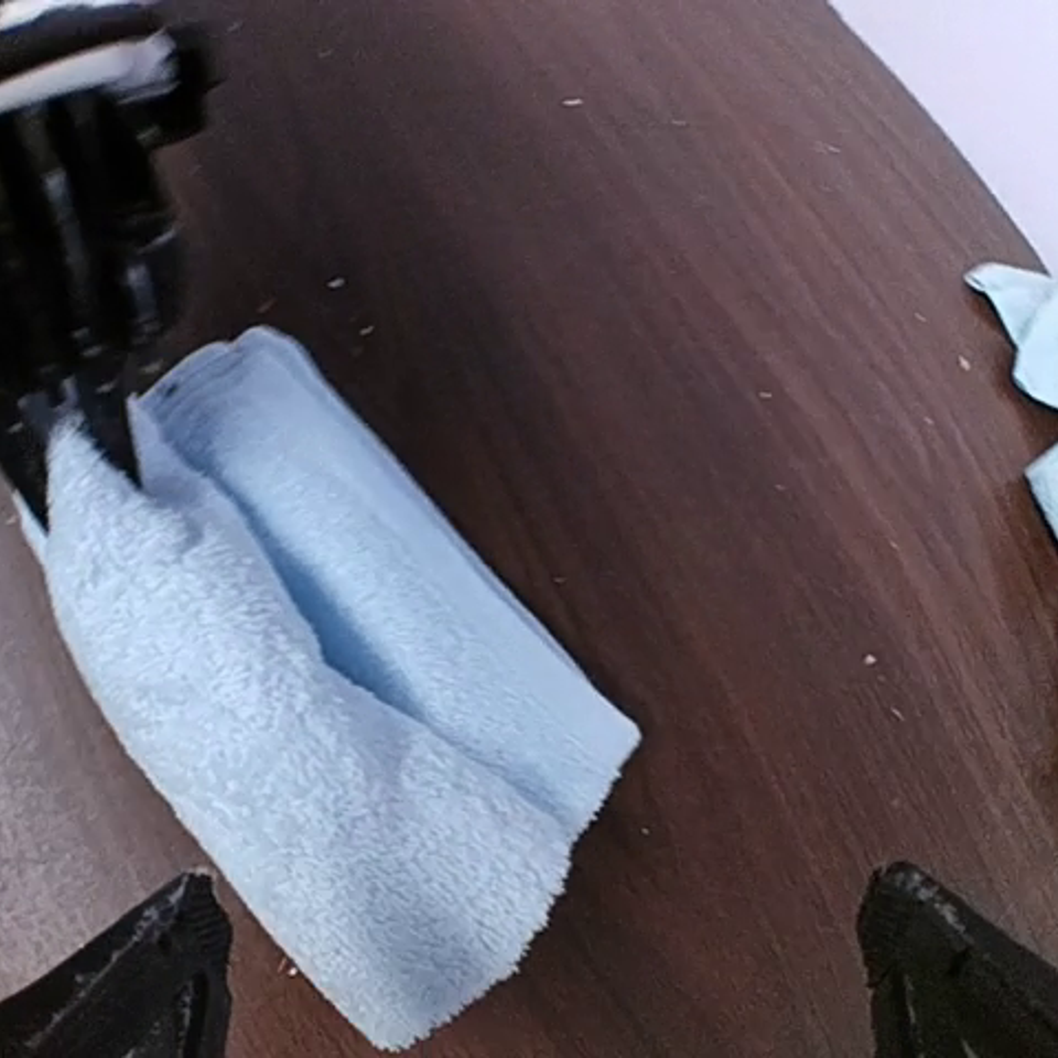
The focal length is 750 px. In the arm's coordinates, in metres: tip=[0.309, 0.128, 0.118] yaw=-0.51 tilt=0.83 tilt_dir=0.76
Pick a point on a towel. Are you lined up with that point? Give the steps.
Towel: pixel (364, 728)
Going straight down, the gripper lands at: (469, 885)
Gap right in the picture ≈ -0.021 m
Gap up in the picture ≈ 0.032 m
Picture right, in the arm's axes = (cos(yaw), sin(yaw)) = (cos(-0.51), sin(-0.51)) = (0.873, -0.488)
Picture up, in the arm's axes = (-sin(yaw), cos(yaw)) = (0.488, 0.873)
Move = gap right × picture right + gap up × picture up = -0.021 × (0.873, -0.488) + 0.032 × (0.488, 0.873) = (-0.003, 0.038) m
Target = tip + move = (0.309, 0.128) + (-0.003, 0.038) = (0.306, 0.166) m
Length of the move = √((-0.003)² + 0.038²) = 0.038 m
Lined up (within 0.02 m)? 0.038 ≥ 0.02, so no
